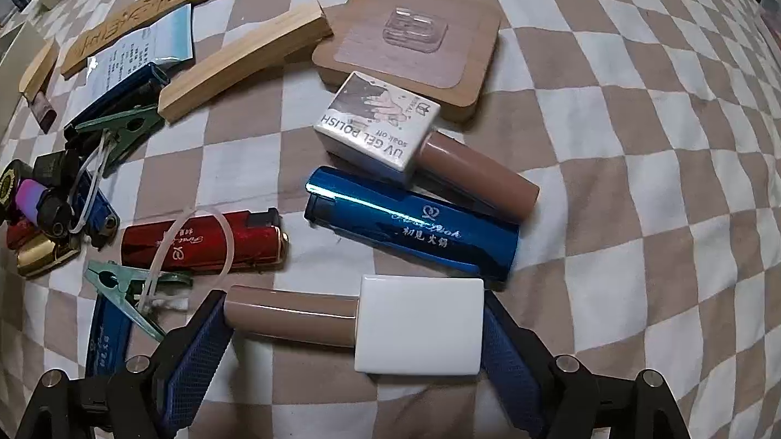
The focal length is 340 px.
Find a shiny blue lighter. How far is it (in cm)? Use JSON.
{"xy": [369, 209], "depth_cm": 11.9}
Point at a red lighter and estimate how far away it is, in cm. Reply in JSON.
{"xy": [260, 239], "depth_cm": 12.2}
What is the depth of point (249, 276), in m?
0.127
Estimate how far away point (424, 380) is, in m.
0.103
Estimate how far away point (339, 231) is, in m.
0.128
